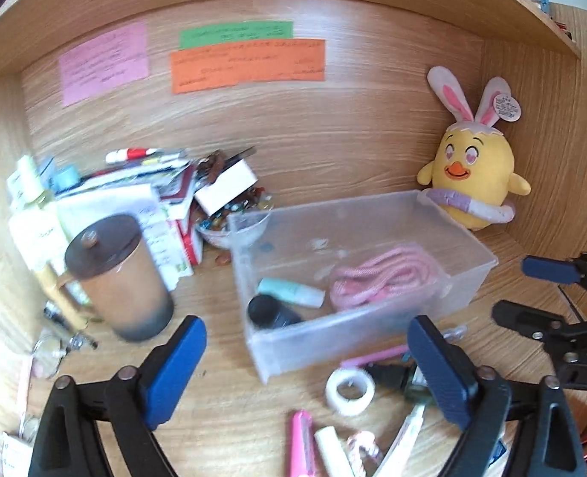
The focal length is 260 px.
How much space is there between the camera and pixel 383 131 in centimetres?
38.7

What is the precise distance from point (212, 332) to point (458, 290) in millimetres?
259

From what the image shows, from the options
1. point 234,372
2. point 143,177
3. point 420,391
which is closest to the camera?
point 420,391

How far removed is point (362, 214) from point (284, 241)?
0.106 m

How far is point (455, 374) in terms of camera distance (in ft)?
0.202

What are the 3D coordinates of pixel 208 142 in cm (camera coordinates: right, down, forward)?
(-12.0, -13.5, 33.9)

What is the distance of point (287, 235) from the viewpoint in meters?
0.323

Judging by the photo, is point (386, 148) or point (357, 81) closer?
point (357, 81)

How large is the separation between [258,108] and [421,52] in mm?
282

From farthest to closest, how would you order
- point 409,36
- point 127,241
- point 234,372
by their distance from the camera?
point 409,36
point 234,372
point 127,241

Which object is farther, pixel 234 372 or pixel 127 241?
pixel 234 372

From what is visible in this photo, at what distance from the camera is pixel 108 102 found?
258 mm

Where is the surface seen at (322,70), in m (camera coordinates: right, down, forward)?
(0.037, -0.236, 0.312)

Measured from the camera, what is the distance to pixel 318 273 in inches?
12.60

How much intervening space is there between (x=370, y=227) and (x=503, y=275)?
219 mm

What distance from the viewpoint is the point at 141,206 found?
0.232 m

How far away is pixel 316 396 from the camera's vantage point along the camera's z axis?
0.644 feet

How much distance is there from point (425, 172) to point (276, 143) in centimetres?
27.4

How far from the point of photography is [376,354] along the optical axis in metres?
0.218

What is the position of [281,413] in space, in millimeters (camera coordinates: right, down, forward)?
(-12, 147, 184)

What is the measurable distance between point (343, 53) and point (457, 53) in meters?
0.228

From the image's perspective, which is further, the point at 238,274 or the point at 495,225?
the point at 495,225

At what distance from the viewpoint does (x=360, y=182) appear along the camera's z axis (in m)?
0.432
